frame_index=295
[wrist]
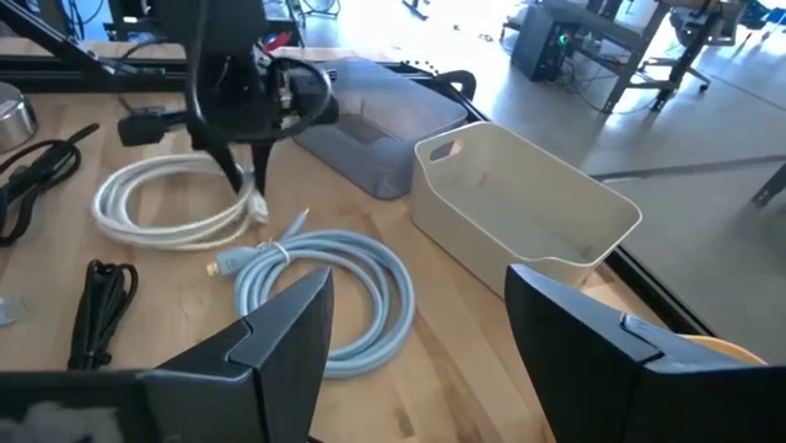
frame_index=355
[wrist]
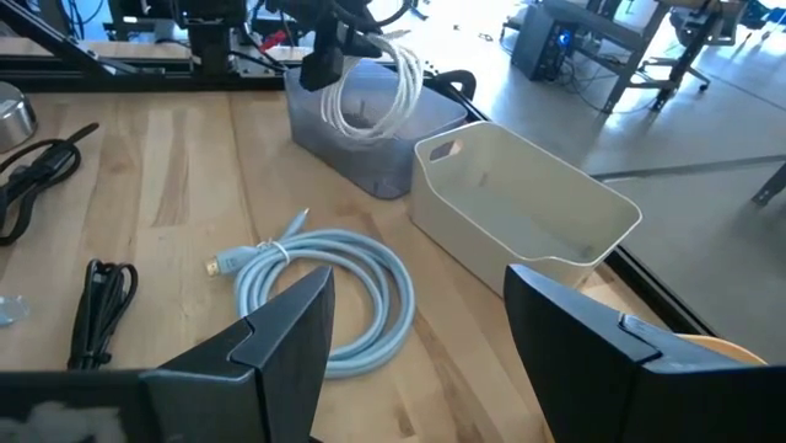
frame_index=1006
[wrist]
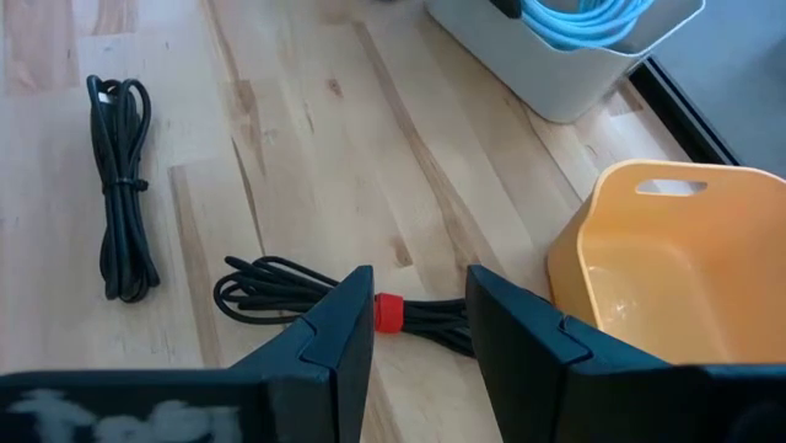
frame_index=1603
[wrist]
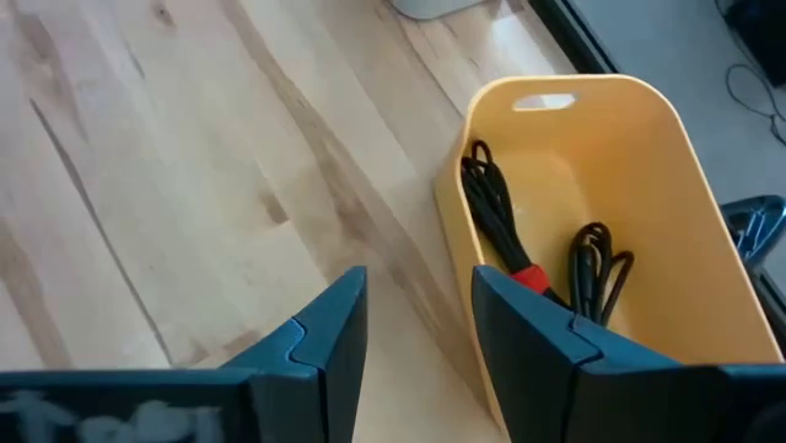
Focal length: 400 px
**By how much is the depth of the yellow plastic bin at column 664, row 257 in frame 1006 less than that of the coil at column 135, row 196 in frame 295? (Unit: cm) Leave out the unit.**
10.5

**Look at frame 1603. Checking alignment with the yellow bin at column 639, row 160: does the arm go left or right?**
right

